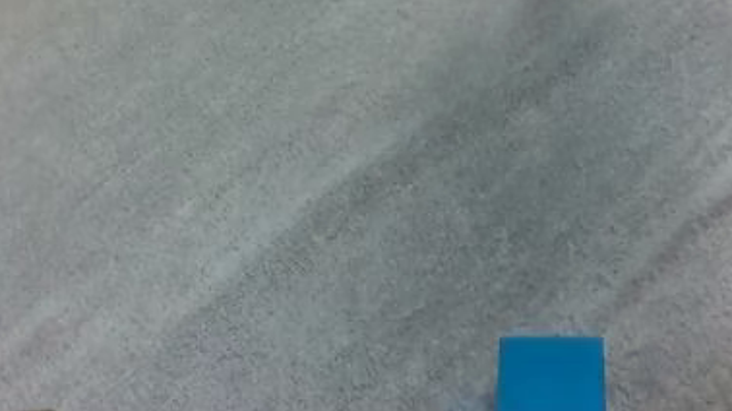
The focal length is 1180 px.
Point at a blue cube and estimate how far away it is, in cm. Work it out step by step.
Pixel: (550, 375)
Opposite edges: (496, 410), (605, 410)
Apparent size = 605 - 496 = 109 px
Actual size ≈ 3.9 cm
Depth = focal length × actual size / apparent size = 1180 × 3.9 / 109 = 42.2 cm
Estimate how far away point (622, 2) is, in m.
0.620
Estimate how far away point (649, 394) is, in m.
0.466
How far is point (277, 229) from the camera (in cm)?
54.7
